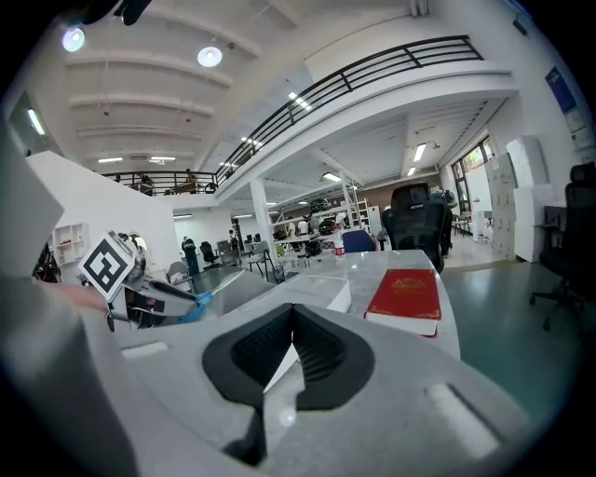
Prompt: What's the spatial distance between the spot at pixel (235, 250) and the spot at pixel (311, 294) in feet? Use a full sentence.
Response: The Euclidean distance from the spot at pixel (235, 250) to the spot at pixel (311, 294) measures 18.6 feet.

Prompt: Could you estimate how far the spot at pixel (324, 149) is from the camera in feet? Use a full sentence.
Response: From the lens, the spot at pixel (324, 149) is about 9.3 feet away.

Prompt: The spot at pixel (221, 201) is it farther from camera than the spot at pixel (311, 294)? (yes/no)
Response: Yes

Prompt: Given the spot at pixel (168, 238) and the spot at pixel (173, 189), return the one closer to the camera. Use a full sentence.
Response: Between the spot at pixel (168, 238) and the spot at pixel (173, 189), the one that comes first in depth is the spot at pixel (168, 238).

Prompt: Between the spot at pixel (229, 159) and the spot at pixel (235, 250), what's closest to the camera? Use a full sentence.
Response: For the spot at pixel (229, 159) versus the spot at pixel (235, 250), closer to the camera is the spot at pixel (229, 159).

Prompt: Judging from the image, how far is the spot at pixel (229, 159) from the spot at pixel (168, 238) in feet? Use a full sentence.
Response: The spot at pixel (229, 159) and the spot at pixel (168, 238) are 9.9 feet apart.

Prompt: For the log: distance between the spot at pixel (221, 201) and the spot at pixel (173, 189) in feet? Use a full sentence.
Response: The Euclidean distance from the spot at pixel (221, 201) to the spot at pixel (173, 189) measures 5.8 feet.

